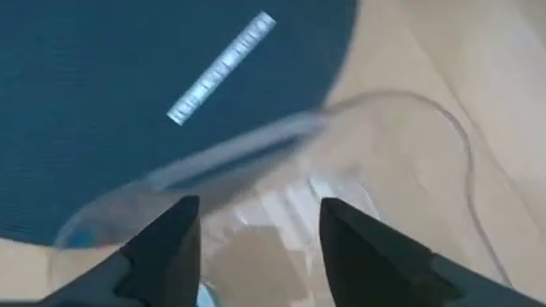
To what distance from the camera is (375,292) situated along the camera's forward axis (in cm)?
8.0

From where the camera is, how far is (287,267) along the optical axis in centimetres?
25.9

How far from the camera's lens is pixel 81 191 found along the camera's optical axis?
0.857ft

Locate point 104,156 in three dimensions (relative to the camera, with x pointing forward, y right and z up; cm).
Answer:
(26.7, -11.3, -0.2)

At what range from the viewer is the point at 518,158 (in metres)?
0.28

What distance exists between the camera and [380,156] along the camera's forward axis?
0.917 ft

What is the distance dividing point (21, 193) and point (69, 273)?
2.49 inches

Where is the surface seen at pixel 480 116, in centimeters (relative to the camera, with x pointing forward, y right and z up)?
(28.9, 13.3, 2.4)

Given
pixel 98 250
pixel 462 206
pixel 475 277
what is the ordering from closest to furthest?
pixel 475 277 < pixel 98 250 < pixel 462 206

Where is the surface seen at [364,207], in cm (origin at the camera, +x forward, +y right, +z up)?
(27.1, 5.6, -3.4)

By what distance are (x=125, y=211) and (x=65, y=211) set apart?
0.131ft

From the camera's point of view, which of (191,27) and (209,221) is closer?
(209,221)

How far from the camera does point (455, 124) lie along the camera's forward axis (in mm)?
287

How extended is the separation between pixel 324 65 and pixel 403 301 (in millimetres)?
236

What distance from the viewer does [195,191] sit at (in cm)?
26.6

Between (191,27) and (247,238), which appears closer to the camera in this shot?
(247,238)

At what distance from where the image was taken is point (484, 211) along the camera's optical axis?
0.901ft

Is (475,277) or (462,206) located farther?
(462,206)

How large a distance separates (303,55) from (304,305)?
6.38 inches

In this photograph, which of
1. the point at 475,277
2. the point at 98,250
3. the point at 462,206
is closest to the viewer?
the point at 475,277

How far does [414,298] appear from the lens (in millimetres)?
67

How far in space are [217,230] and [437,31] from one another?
20.2cm

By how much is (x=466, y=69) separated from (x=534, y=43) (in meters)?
0.05
